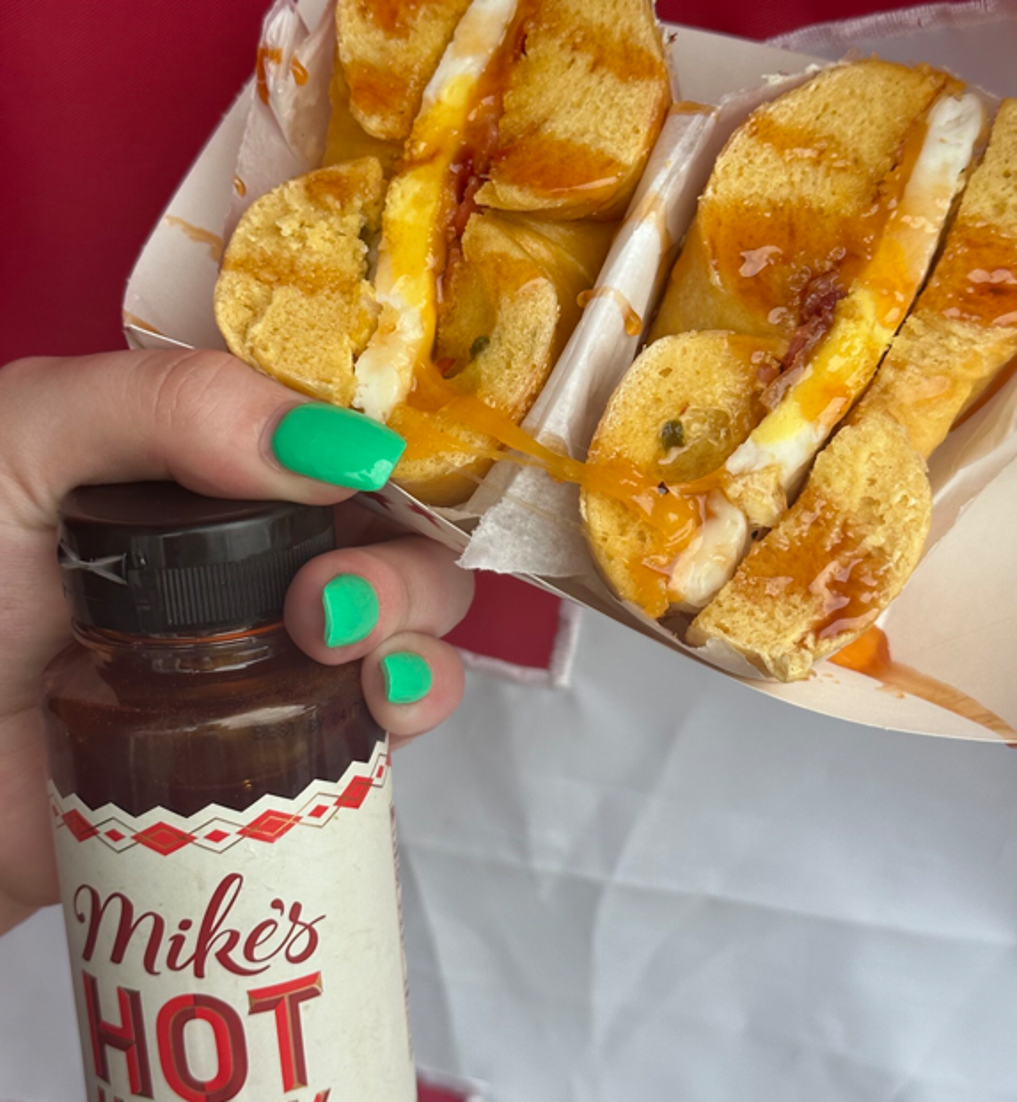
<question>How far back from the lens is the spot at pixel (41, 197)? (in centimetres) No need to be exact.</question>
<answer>Roughly 34 centimeters.</answer>
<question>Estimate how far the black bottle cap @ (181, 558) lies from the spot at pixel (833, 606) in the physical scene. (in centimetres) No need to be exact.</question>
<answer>Roughly 10 centimeters.</answer>
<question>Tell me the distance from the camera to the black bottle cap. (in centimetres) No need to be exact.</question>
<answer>Roughly 23 centimeters.</answer>
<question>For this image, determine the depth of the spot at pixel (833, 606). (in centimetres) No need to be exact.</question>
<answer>Roughly 23 centimeters.</answer>
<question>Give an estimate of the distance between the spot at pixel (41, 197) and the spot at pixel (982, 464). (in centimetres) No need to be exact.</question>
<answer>Roughly 21 centimeters.</answer>
